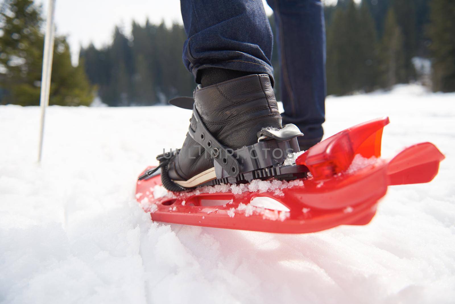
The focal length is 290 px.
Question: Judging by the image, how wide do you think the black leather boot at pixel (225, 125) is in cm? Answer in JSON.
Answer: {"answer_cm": 12.1}

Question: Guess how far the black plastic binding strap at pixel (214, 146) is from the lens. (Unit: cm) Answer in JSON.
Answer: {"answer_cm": 50.8}

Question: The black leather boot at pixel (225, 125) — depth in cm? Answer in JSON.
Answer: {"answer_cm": 49.6}

